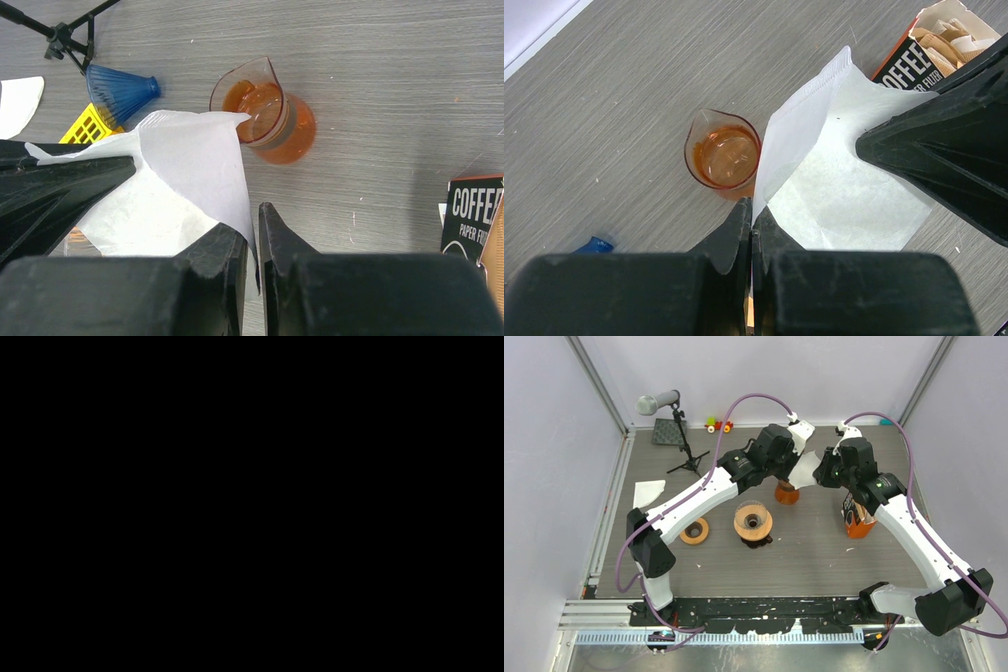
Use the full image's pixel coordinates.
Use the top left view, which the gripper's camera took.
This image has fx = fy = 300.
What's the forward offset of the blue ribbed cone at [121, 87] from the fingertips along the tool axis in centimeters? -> 27.8 cm.
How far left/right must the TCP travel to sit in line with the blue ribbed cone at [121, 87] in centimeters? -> 18.8 cm left.
